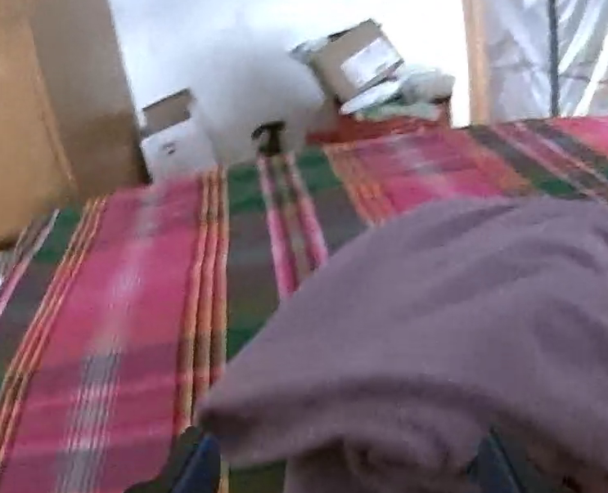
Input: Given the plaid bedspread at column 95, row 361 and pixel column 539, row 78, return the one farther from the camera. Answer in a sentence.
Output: When the plaid bedspread at column 95, row 361 and pixel column 539, row 78 are compared by camera distance, the farther is pixel column 539, row 78.
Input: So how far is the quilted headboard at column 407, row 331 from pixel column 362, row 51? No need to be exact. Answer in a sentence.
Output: This image doesn't seem to have a quilted headboard in it.
